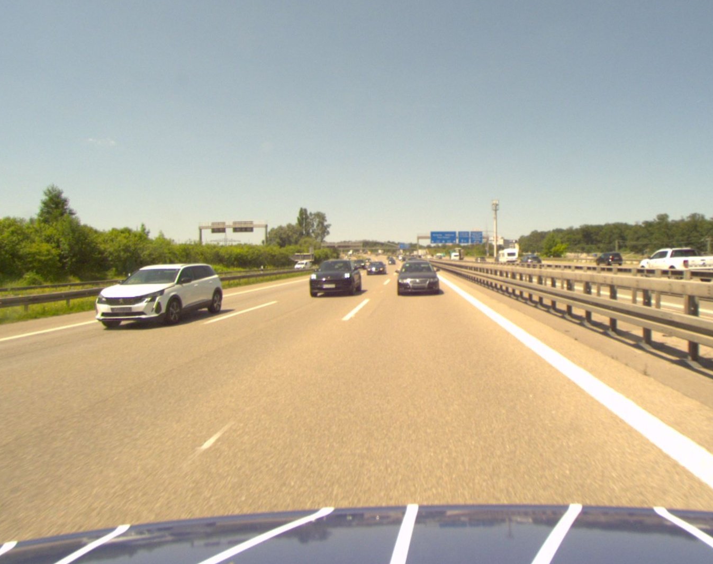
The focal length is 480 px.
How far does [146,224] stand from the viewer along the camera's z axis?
69.1 metres

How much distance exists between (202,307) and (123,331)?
7.11ft

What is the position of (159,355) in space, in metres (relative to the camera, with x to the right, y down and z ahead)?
(-3.66, 1.38, 9.84)

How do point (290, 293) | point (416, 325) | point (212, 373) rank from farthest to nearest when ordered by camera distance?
1. point (290, 293)
2. point (416, 325)
3. point (212, 373)

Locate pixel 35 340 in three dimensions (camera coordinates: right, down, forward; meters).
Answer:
(-7.54, 1.38, 12.66)

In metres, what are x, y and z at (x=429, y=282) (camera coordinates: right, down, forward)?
(3.57, -0.02, 22.34)

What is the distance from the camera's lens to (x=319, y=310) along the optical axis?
54.4ft

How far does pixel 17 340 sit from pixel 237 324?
506 centimetres

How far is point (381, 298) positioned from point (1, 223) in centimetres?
4547

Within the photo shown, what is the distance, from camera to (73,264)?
53.3 metres

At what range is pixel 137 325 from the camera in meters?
14.9

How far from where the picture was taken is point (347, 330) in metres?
11.7

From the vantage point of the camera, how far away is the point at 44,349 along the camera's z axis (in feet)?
37.0

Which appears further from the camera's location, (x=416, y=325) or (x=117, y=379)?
(x=416, y=325)

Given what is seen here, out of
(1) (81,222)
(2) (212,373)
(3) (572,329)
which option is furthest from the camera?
(1) (81,222)

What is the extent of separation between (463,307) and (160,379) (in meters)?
9.96

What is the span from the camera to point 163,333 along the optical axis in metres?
12.7

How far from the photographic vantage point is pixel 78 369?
29.1 ft

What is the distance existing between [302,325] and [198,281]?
4267 millimetres

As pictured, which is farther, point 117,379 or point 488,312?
point 488,312

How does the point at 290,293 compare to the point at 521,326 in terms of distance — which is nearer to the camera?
the point at 521,326

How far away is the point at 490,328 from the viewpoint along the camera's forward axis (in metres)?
10.6

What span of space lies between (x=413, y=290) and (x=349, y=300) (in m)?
2.68
